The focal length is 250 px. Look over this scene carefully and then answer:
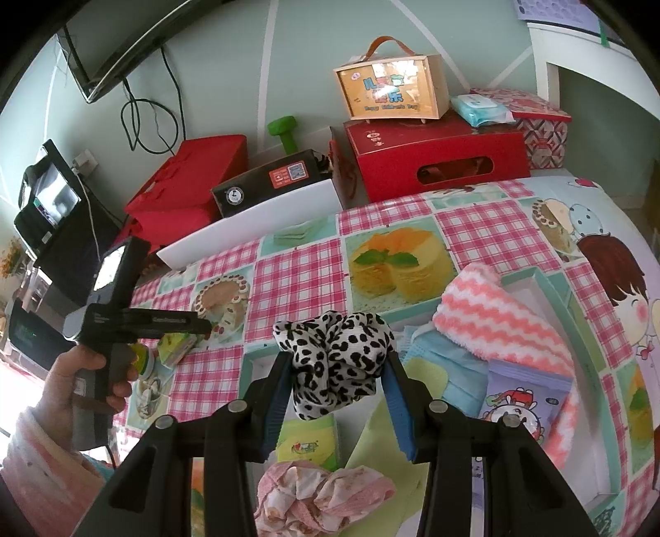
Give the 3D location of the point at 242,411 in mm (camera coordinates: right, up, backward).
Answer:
(-31, -41, -75)

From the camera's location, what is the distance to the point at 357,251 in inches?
11.87

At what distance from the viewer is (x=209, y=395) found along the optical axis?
251 mm

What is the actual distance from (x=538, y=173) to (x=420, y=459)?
64.8 centimetres

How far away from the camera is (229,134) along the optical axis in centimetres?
54.7

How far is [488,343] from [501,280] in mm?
72

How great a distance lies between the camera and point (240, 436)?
0.220 ft

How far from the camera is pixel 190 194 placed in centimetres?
40.2

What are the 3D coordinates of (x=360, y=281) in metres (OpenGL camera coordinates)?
(0.028, 0.010, -0.276)

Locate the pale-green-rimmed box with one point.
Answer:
(557,297)

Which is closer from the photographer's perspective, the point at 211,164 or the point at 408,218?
the point at 408,218

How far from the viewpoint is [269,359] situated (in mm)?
239

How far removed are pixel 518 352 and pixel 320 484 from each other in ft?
0.499

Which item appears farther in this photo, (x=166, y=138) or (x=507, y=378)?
(x=166, y=138)

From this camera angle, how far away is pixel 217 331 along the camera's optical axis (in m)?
0.304

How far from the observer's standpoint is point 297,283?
0.306 meters

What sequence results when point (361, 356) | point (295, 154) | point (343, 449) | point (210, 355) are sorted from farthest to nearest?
point (295, 154)
point (210, 355)
point (343, 449)
point (361, 356)

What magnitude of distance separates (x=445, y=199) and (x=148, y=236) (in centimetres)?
58.3
